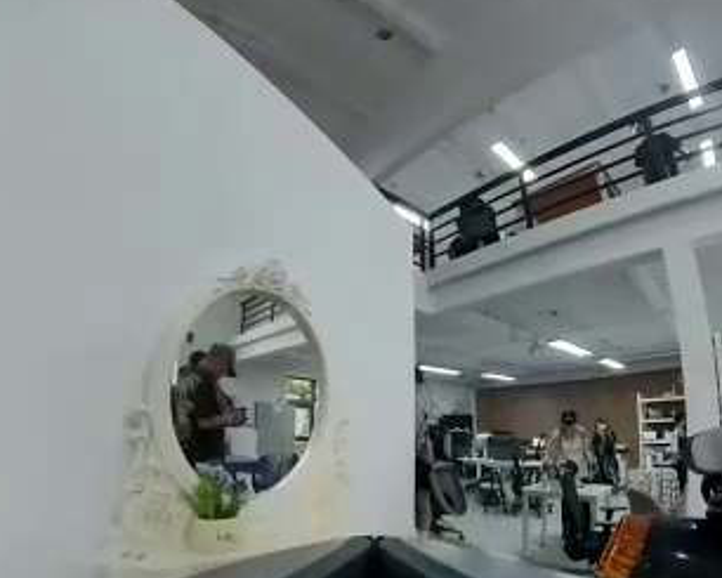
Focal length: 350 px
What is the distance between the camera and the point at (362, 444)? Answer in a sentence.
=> It's roughly 108.1 cm from the lens.
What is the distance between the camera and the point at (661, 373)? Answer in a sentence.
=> It's roughly 455.7 cm from the lens.
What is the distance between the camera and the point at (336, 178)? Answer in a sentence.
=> It's roughly 140.5 cm from the lens.
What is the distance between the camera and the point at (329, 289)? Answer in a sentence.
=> It's roughly 119.1 cm from the lens.
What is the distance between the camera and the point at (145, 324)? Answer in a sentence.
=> It's roughly 78.7 cm from the lens.
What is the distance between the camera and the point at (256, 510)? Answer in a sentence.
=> It's roughly 79.2 cm from the lens.
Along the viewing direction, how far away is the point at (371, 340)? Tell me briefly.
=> Around 125.0 cm.
